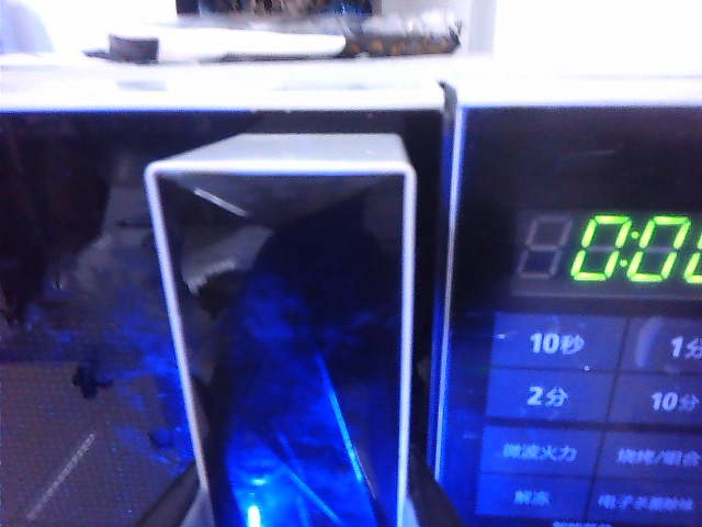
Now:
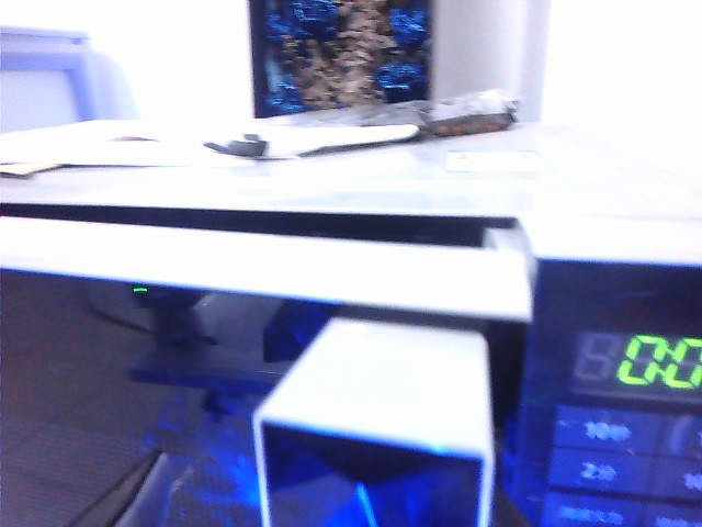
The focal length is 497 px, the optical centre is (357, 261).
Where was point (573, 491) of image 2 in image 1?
[516, 423]
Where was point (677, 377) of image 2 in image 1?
[643, 269]
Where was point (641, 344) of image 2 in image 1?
[598, 226]
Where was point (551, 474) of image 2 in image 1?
[489, 404]
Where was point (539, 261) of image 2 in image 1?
[466, 112]
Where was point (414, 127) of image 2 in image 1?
[341, 40]
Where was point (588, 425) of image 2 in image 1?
[534, 338]
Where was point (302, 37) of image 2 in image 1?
out of view
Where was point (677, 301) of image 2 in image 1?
[644, 161]
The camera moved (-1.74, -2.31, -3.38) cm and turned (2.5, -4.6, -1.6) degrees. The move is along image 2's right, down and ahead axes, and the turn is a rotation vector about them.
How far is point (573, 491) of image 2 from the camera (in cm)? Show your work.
Match in image 1: (516, 423)
Lens distortion: small
With the camera's turn undone = (516, 423) rotated by (-2.5, 4.6, 1.6) degrees = (559, 458)
Parallax in y = 458 - 491 = -33 px
Pixels from centre = 458 - 261 = 197 px
Depth = (focal length · move down - pixels from centre · move ahead) / parallax = (497 · (-2.31) - 197 · (-3.38)) / (-33) = (-1148.07 - (-665.86)) / (-33) = -482.21 / (-33) = 14.6 cm
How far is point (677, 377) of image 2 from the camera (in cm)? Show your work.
Match in image 1: (643, 269)
Lens distortion: small
With the camera's turn undone = (643, 269) rotated by (-2.5, 4.6, 1.6) degrees = (699, 301)
Parallax in y = 301 - 377 = -76 px
Pixels from centre = 301 - 261 = 40 px
Depth = (focal length · move down - pixels from centre · move ahead) / parallax = (497 · (-2.31) - 40 · (-3.38)) / (-76) = (-1148.07 - (-135.2)) / (-76) = -1012.87 / (-76) = 13.3 cm
